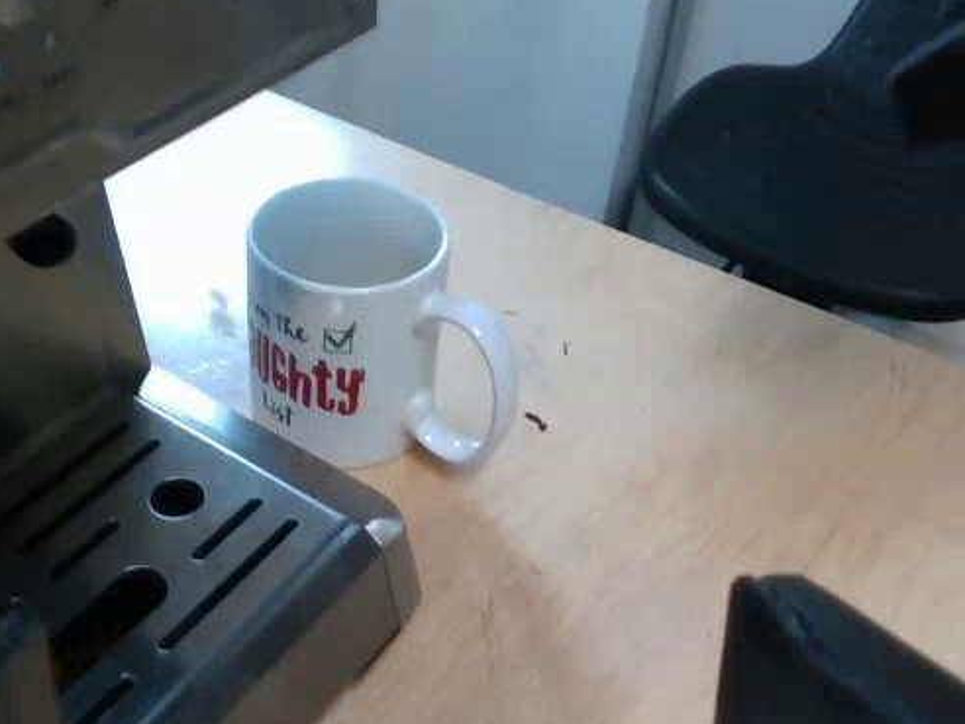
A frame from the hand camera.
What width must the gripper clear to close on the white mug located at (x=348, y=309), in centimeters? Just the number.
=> 10.0
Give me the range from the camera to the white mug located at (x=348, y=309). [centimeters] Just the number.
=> 44.0
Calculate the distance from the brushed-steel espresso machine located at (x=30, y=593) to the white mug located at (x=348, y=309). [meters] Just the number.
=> 0.152
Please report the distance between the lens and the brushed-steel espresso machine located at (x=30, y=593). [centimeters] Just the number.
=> 37.5
